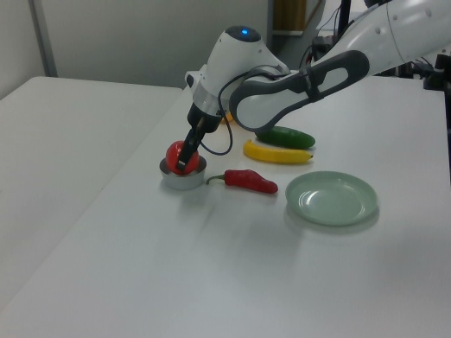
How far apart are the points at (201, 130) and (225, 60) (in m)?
0.181
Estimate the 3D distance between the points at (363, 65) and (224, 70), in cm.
26.7
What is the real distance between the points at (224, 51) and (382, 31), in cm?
28.8
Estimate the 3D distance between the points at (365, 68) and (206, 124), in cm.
35.6
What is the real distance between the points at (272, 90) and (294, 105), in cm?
4.9
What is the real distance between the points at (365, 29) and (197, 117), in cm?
38.4
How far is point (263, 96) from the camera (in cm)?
96.9
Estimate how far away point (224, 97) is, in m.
1.090
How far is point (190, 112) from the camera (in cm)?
116.0
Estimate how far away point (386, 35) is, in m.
0.892
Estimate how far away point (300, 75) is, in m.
0.937
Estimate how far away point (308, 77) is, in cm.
93.4
